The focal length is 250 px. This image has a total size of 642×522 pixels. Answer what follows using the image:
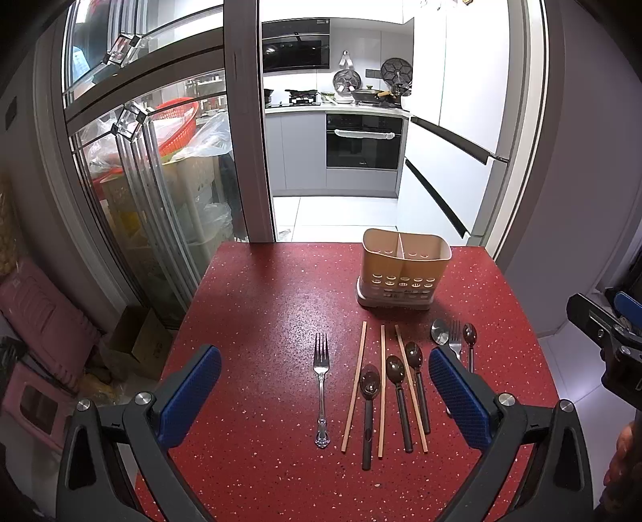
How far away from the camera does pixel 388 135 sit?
163.5 centimetres

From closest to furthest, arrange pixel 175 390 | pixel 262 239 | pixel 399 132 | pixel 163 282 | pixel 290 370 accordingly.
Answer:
pixel 175 390
pixel 290 370
pixel 262 239
pixel 163 282
pixel 399 132

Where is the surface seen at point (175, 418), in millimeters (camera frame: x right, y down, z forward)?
(-51, 50, 65)

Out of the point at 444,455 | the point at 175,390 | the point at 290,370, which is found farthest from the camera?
the point at 290,370

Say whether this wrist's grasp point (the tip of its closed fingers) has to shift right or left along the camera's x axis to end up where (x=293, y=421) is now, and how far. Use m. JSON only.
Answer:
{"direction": "left", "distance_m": 0.043}

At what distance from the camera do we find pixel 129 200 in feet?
1.85

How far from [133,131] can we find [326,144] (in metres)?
1.57

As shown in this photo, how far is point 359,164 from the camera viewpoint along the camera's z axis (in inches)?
73.05

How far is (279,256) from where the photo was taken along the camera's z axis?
59.5cm

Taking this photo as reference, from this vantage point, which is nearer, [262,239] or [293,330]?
[293,330]

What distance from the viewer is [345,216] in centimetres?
182.6

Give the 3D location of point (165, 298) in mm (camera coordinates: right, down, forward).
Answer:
(-652, 98, 882)

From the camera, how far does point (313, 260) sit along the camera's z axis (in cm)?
57.9

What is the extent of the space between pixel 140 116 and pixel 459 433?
3.041 feet

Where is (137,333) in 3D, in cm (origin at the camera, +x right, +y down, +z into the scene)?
(-82.8, 26.2, 85.8)

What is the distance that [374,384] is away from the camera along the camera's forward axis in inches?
13.81

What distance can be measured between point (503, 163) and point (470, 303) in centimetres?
44.1

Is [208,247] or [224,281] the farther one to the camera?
[208,247]

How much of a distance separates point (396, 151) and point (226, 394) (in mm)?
1985

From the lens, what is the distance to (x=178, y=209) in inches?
25.19

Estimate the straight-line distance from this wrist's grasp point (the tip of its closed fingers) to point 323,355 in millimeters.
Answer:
287

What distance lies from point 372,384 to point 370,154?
1.85m

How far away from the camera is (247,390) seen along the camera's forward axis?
13.72 inches

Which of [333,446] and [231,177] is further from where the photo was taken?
[231,177]

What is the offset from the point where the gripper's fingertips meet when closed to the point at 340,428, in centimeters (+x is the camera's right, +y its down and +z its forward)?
(2.6, 18.5, 17.7)

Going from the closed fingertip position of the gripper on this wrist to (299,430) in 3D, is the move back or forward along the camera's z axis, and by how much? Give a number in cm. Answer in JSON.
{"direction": "forward", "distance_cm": 17.5}

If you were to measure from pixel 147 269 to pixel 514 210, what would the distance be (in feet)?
4.00
